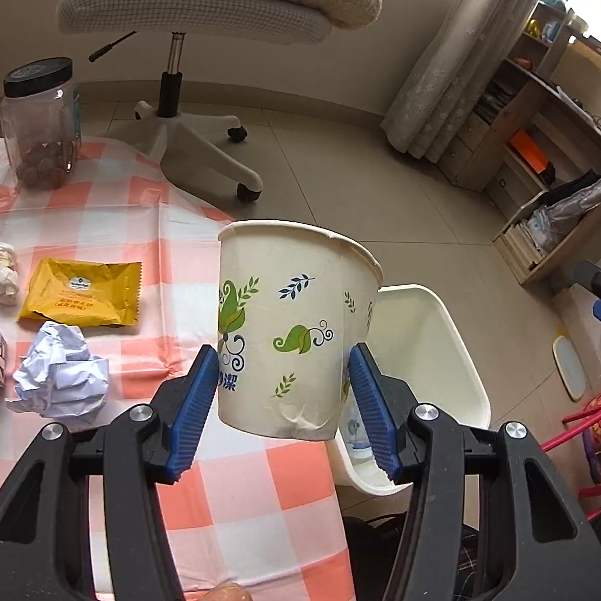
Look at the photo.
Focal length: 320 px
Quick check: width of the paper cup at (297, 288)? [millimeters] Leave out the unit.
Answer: 59
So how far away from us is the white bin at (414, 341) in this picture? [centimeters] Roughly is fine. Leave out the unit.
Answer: 44
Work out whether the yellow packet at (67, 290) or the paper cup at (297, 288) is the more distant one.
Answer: yellow packet
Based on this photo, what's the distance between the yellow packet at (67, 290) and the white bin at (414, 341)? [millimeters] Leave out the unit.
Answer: 455
